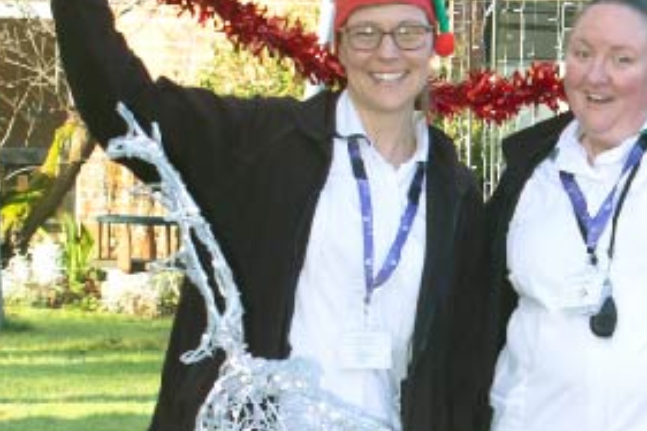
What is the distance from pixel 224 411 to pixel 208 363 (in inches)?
6.3

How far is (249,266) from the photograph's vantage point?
3.77 metres

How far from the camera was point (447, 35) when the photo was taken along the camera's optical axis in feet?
13.1

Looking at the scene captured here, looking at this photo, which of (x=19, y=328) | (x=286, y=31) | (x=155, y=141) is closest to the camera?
(x=155, y=141)

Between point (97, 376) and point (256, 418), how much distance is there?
26.4 ft

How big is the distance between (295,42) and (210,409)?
0.93 m

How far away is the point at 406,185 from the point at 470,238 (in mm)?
153

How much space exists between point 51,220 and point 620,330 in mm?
13236

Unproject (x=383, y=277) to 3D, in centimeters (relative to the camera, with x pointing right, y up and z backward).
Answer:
(10, -10, -368)

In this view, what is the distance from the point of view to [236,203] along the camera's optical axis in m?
3.80

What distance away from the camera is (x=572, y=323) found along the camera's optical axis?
367 cm

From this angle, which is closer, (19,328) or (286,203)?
(286,203)

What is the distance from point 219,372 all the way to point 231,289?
17cm

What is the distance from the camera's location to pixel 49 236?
16.2 m

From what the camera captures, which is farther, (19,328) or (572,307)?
(19,328)

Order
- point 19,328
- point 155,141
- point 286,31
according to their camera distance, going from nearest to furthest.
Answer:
point 155,141, point 286,31, point 19,328

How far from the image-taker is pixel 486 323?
379 centimetres

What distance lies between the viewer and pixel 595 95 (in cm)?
374

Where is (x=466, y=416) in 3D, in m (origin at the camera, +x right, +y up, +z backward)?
(0.25, -0.35, -3.78)

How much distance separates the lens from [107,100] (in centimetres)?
371

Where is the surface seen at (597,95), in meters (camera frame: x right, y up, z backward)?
(0.47, 0.21, -3.74)

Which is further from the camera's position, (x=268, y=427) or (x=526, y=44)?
(x=526, y=44)

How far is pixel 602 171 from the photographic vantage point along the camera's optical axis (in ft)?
12.3
